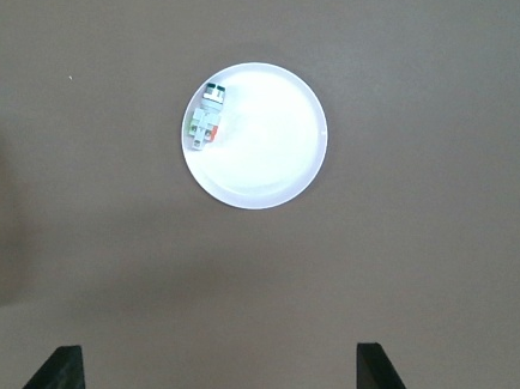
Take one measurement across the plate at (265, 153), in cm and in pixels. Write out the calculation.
True size ≈ 18.6 cm
Edge pixels: (203, 187), (306, 84)
Size in pixels = √((306 − 203)² + (187 − 84)²) = 146 px
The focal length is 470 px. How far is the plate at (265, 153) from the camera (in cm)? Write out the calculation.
Distance = focal length × true size / size in pixels = 470 × 18.6 / 146 = 59.9 cm
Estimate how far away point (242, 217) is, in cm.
61.6
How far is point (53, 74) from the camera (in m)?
0.60
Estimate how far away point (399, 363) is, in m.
0.63
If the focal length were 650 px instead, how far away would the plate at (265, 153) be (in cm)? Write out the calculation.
Distance = focal length × true size / size in pixels = 650 × 18.6 / 146 = 82.8 cm
